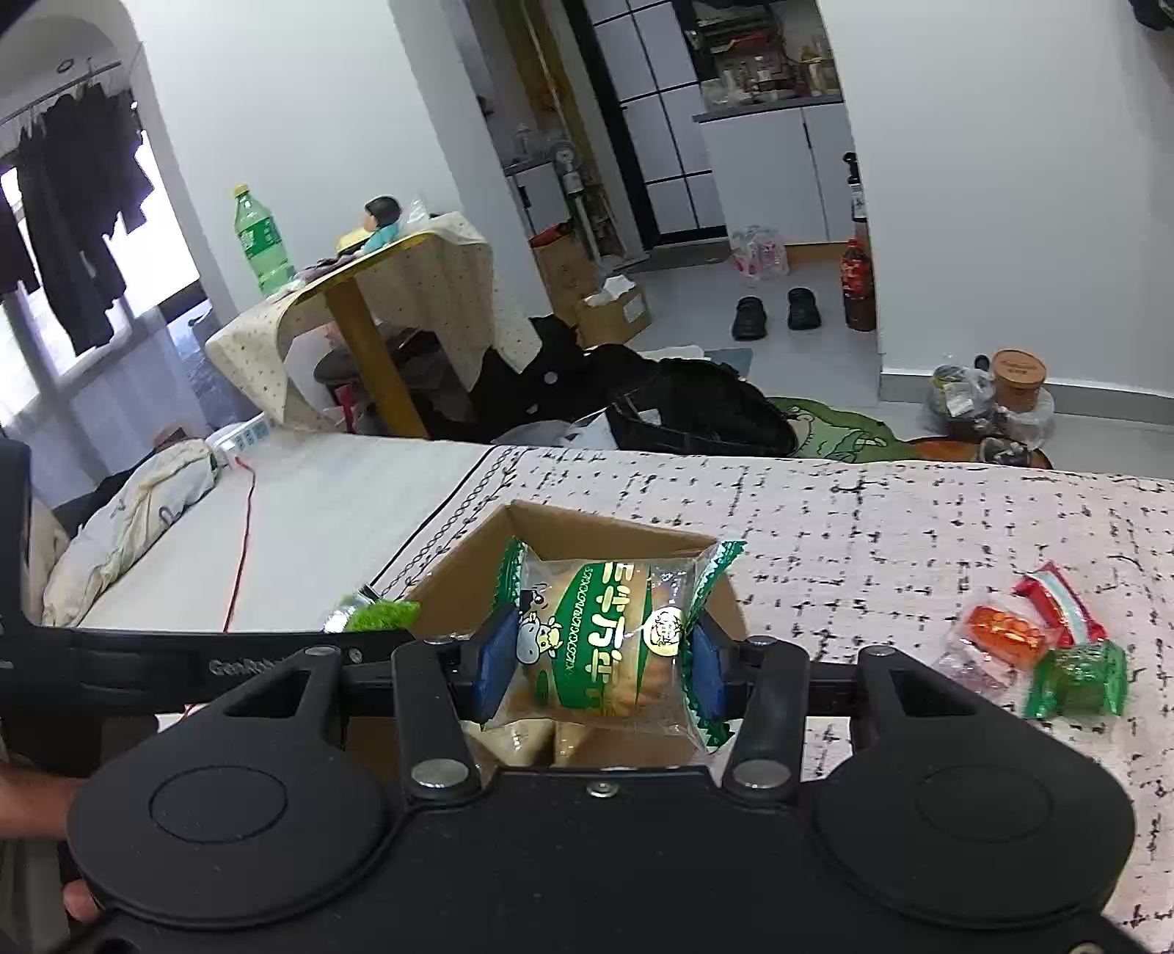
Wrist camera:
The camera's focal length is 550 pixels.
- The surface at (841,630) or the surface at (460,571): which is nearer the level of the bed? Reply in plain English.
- Of the surface at (841,630) and the surface at (460,571), the surface at (841,630) is lower.
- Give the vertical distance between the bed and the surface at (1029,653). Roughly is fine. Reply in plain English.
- Relative to the bed, the height of the surface at (1029,653) is 2 centimeters.
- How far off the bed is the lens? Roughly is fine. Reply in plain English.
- The lens's height over the bed is 28 centimeters.
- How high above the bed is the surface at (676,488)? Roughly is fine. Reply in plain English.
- Relative to the bed, the height of the surface at (676,488) is 0 centimeters.
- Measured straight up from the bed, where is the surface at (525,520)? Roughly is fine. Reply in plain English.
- The surface at (525,520) is 8 centimeters above the bed.
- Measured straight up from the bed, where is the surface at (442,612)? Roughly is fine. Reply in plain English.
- Measured up from the bed, the surface at (442,612) is at 7 centimeters.
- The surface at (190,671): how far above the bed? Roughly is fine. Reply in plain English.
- Measured up from the bed, the surface at (190,671) is at 22 centimeters.
